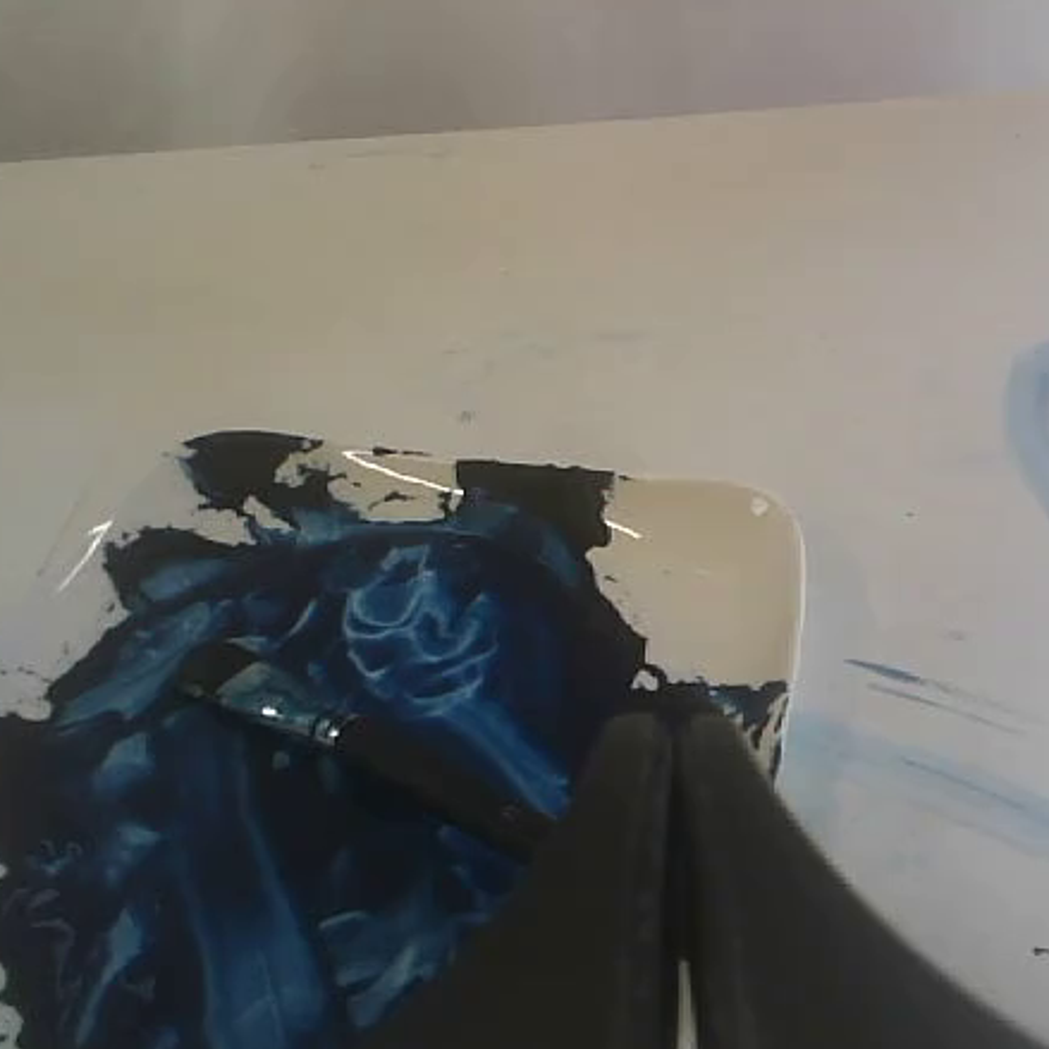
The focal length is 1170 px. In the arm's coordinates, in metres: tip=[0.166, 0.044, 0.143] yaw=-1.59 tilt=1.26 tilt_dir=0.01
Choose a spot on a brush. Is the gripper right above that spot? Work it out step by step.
Brush: pixel (378, 741)
Spot straight below the gripper: below the image
Offset right in the image ≈ -0.085 m
Offset up in the image ≈ 0.133 m
Image right, in the arm's axes = (cos(yaw), sin(yaw)) = (cos(-1.59), sin(-1.59)) = (-0.019, -1.000)
Image up, in the arm's axes = (-sin(yaw), cos(yaw)) = (1.000, -0.019)
Move = offset right · image right + offset up · image up = -0.085 · (-0.019, -1.000) + 0.133 · (1.000, -0.019) = (0.135, 0.082) m
Target = tip + move = (0.166, 0.044) + (0.135, 0.082) = (0.301, 0.126) m
Length of the move = √(0.135² + 0.082²) = 0.158 m
Lined up (within 0.02 m)? 0.158 ≥ 0.02, so no
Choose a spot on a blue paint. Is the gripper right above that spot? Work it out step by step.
Blue paint: pixel (178, 906)
Spot straight below the gripper: below the image
Offset right in the image ≈ -0.128 m
Offset up in the image ≈ 0.092 m
Image right, in the arm's axes = (cos(yaw), sin(yaw)) = (cos(-1.59), sin(-1.59)) = (-0.019, -1.000)
Image up, in the arm's axes = (-sin(yaw), cos(yaw)) = (1.000, -0.019)
Move = offset right · image right + offset up · image up = -0.128 · (-0.019, -1.000) + 0.092 · (1.000, -0.019) = (0.094, 0.126) m
Target = tip + move = (0.166, 0.044) + (0.094, 0.126) = (0.260, 0.170) m
Length of the move = √(0.094² + 0.126²) = 0.157 m
Lined up (within 0.02 m)? 0.157 ≥ 0.02, so no
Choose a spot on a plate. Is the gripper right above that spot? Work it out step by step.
Plate: pixel (770, 598)
Spot straight below the gripper: below the image
Offset right in the image ≈ 0.024 m
Offset up in the image ≈ 0.170 m
Image right, in the arm's axes = (cos(yaw), sin(yaw)) = (cos(-1.59), sin(-1.59)) = (-0.019, -1.000)
Image up, in the arm's axes = (-sin(yaw), cos(yaw)) = (1.000, -0.019)
Move = offset right · image right + offset up · image up = 0.024 · (-0.019, -1.000) + 0.170 · (1.000, -0.019) = (0.170, -0.027) m
Target = tip + move = (0.166, 0.044) + (0.170, -0.027) = (0.336, 0.017) m
Length of the move = √(0.170² + (-0.027)²) = 0.172 m
Lined up (within 0.02 m)? 0.172 ≥ 0.02, so no
